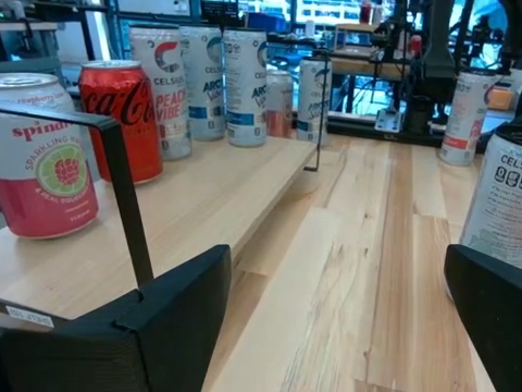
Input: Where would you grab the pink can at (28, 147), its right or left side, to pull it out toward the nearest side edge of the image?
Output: left
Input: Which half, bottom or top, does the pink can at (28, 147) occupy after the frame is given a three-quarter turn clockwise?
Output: bottom
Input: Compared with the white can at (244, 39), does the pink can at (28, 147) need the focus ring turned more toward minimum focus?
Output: yes
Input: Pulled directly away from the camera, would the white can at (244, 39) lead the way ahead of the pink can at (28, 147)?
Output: yes
